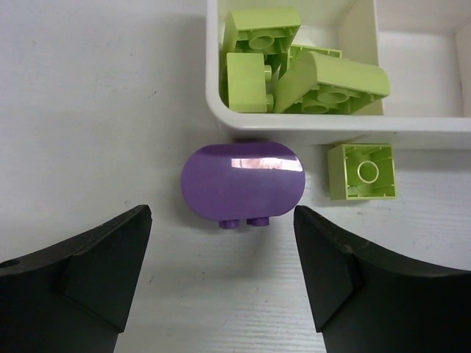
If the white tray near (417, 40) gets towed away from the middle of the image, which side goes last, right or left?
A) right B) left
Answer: B) left
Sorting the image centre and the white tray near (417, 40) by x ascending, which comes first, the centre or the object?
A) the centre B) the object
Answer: A) the centre
